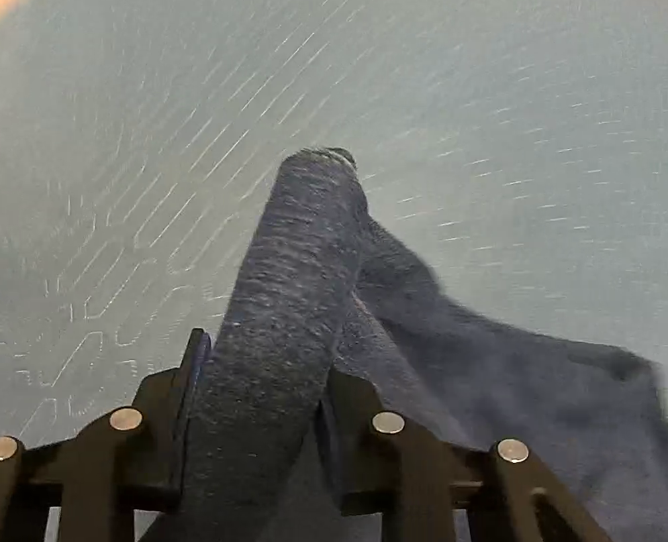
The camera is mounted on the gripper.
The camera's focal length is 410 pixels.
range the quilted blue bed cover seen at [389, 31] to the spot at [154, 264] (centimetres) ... 31
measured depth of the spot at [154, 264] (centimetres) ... 28
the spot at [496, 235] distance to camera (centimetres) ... 30
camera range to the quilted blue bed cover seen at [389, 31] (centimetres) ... 35
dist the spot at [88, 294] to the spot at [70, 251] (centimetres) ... 4
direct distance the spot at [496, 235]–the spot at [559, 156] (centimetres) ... 11
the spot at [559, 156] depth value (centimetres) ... 32
